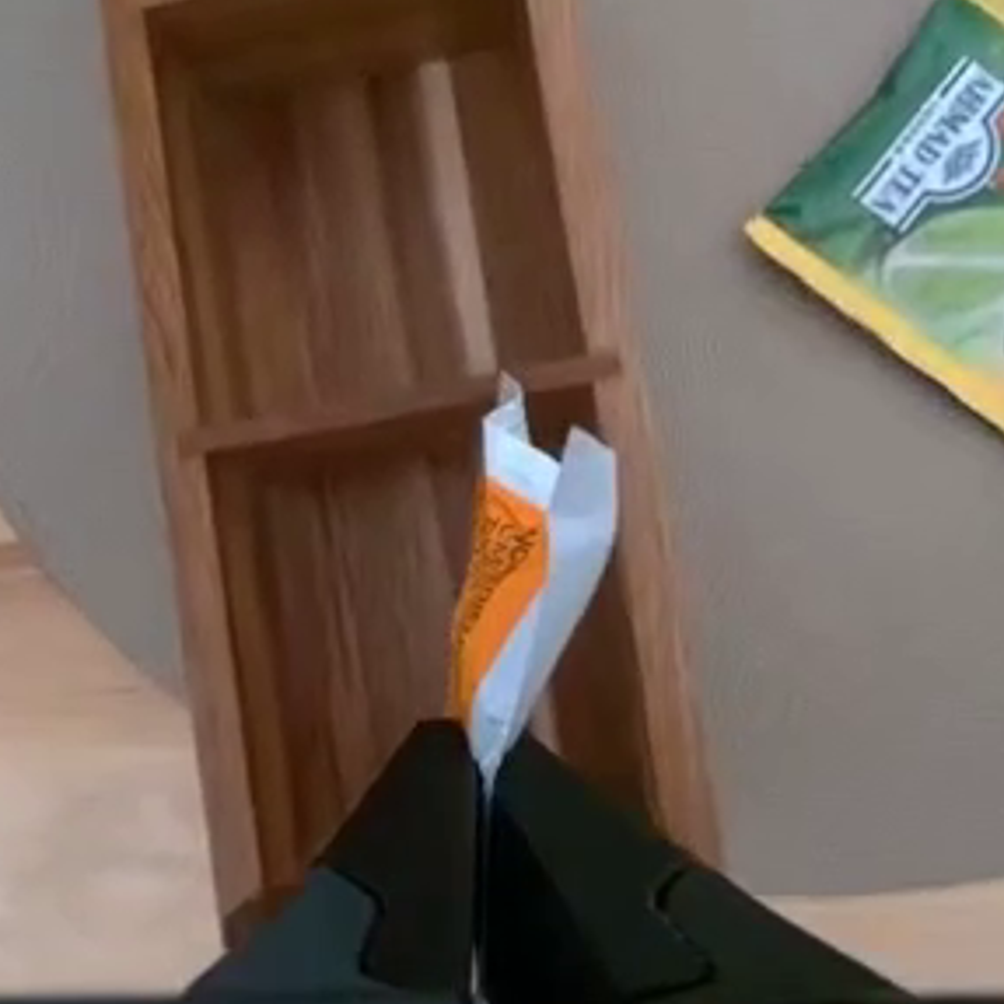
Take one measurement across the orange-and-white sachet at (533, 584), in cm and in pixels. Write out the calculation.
Actual size ≈ 1.2 cm
Edge pixels: (466, 575), (594, 594)
Size in pixels = √((594 - 466)² + (594 - 575)²) = 129 px
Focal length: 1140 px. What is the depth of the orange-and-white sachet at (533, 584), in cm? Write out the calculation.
Depth = focal length · actual size / size in pixels = 1140 · 1.2 / 129 = 10.6 cm
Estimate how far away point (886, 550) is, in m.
0.212
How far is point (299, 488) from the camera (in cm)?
21.8
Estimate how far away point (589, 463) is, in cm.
10.9
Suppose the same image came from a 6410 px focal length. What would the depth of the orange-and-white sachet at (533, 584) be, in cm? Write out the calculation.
Depth = focal length · actual size / size in pixels = 6410 · 1.2 / 129 = 59.6 cm
